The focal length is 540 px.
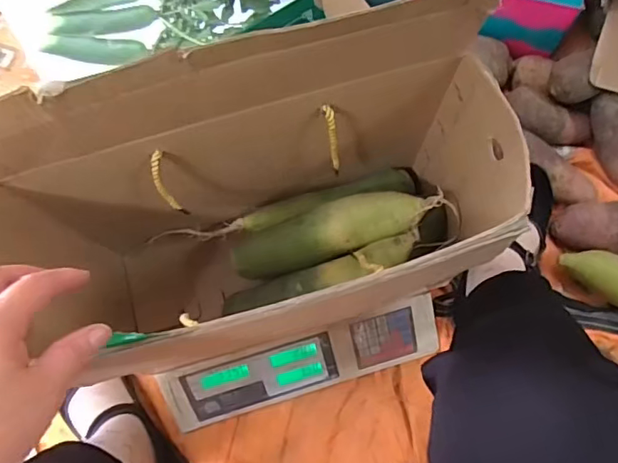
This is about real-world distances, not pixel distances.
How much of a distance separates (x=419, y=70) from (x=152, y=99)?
0.200 metres

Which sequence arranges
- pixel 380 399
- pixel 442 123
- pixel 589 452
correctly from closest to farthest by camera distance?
pixel 589 452, pixel 442 123, pixel 380 399

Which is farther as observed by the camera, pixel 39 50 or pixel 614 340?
pixel 614 340

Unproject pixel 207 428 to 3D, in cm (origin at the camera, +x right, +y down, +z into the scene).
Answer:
(-12.4, 24.2, 66.2)

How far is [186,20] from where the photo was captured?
514mm

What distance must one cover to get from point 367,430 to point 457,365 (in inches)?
14.84

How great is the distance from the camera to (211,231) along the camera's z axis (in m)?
0.579

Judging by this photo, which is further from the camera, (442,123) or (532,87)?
(532,87)

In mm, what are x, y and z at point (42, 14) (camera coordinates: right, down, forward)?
(-255, -208, 526)

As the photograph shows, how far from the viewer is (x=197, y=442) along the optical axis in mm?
659

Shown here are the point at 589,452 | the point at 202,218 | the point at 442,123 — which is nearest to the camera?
the point at 589,452

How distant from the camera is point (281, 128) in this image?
0.441 metres

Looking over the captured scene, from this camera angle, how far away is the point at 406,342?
25.82 inches

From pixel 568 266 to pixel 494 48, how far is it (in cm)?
31.1

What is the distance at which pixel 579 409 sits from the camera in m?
0.265

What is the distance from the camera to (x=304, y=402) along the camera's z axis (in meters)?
0.669

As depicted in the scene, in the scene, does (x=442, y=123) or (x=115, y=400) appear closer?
(x=442, y=123)

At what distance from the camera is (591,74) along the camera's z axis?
26.47 inches

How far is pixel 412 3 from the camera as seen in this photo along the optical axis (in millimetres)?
309

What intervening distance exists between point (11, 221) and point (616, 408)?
0.409 metres

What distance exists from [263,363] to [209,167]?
10.57 inches

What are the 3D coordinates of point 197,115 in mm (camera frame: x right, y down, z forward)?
(-76, -80, 373)

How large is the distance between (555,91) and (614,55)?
79 millimetres
